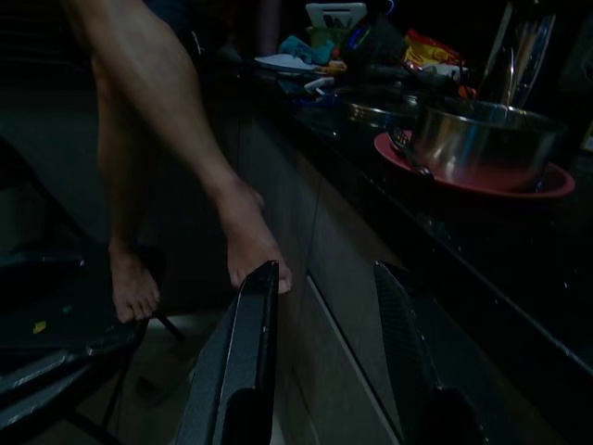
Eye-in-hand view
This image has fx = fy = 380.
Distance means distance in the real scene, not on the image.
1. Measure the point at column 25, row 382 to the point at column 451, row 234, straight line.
Around 0.708 m
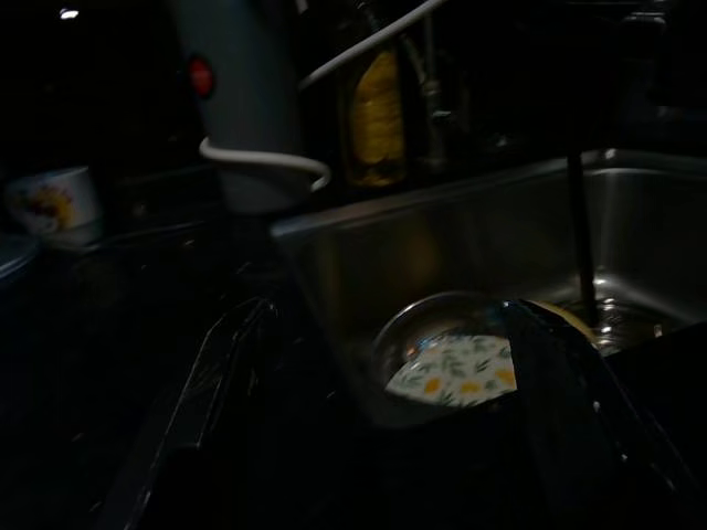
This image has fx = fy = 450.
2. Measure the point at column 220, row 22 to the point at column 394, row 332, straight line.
Around 0.378 m
